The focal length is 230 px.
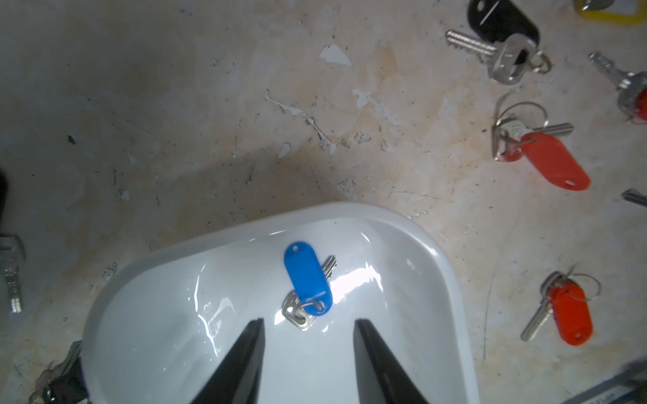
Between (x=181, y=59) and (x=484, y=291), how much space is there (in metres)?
0.251

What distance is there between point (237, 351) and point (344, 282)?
9.7 cm

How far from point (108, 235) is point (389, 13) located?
0.748 feet

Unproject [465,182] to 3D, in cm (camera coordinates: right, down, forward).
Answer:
(10.0, -1.2, 15.2)

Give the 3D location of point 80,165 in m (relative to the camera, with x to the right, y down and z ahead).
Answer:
(-0.155, -0.023, 0.148)

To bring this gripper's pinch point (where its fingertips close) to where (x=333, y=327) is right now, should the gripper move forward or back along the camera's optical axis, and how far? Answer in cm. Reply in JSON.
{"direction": "forward", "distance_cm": 6.8}

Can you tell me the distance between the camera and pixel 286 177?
151 millimetres

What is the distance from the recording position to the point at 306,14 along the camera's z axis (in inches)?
5.47

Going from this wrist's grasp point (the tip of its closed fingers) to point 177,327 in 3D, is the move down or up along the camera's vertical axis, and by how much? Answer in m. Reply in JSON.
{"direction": "down", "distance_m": 0.023}

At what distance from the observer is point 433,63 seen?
143 mm

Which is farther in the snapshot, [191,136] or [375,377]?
[191,136]

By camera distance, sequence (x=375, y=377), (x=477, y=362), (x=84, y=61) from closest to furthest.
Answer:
(x=375, y=377)
(x=84, y=61)
(x=477, y=362)

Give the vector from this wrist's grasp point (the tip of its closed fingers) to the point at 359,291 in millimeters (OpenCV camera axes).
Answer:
(30, 9, 65)

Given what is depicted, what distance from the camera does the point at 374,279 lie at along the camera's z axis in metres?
0.159

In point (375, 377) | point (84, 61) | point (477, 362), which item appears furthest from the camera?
point (477, 362)

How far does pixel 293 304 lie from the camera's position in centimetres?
16.0

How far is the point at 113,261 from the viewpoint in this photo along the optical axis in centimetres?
15.7

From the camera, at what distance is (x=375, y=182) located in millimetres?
151

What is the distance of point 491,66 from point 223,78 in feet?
0.559

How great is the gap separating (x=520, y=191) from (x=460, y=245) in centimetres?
5.2

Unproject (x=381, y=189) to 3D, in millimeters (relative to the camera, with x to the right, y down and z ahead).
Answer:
(44, -8, 152)

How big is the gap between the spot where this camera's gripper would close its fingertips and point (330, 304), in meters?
0.065

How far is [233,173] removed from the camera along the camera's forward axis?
0.150 metres

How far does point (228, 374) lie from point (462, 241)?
0.158 metres

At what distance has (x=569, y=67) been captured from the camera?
0.144 meters

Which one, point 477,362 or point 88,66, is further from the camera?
point 477,362

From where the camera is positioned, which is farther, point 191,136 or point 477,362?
point 477,362
